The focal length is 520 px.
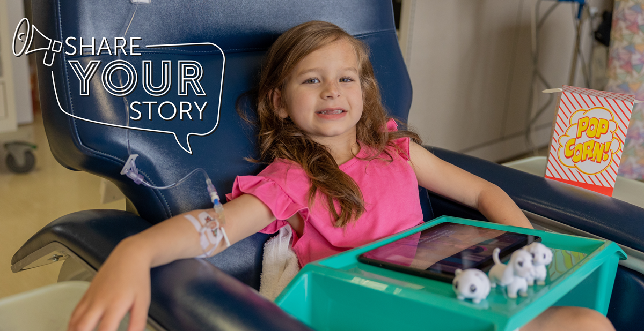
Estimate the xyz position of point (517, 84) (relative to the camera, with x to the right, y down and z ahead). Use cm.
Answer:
(101, -42, 271)

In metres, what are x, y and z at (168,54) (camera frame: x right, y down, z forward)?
(-0.26, -0.19, 0.87)

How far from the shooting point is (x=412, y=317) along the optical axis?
0.56 m

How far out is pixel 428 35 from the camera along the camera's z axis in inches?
83.7

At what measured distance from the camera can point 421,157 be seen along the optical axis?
104 cm

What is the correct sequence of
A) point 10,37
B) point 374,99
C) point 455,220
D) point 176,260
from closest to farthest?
point 176,260 < point 455,220 < point 374,99 < point 10,37

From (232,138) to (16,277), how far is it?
94cm

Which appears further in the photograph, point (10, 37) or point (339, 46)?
point (10, 37)

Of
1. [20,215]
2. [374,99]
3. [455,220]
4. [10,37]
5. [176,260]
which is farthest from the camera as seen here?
[10,37]

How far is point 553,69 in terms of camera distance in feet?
9.64

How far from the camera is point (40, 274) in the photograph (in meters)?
1.48

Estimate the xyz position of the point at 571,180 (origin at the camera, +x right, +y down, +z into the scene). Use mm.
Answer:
(522, 32, 1092)

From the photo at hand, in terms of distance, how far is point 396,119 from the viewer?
1140 mm

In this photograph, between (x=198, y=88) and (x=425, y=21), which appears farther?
(x=425, y=21)

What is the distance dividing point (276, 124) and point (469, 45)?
5.33 ft

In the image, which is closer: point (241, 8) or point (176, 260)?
point (176, 260)

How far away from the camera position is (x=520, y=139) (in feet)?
9.61

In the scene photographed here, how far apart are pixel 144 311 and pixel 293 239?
1.36ft

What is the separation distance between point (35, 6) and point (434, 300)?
0.67 m

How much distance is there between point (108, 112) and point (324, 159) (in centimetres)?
37

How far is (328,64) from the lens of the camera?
0.94 meters

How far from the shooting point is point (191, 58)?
0.90 m

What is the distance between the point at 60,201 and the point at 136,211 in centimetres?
131
